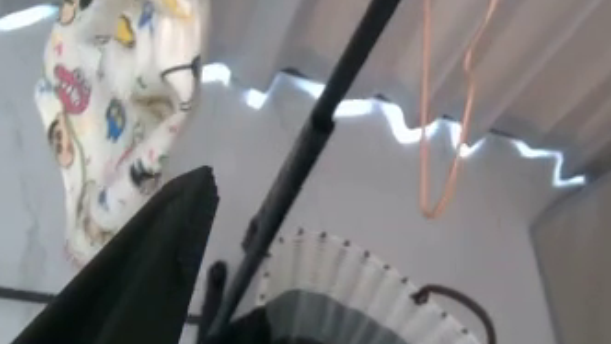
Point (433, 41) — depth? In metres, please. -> Around 1.459 metres.
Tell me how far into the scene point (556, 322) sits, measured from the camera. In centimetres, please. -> Around 146.0 centimetres.
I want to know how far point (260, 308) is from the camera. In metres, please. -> Around 0.795 metres.
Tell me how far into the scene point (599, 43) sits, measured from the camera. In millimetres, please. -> Around 1376 millimetres.
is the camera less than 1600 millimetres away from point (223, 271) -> Yes.
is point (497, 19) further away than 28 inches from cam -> Yes.
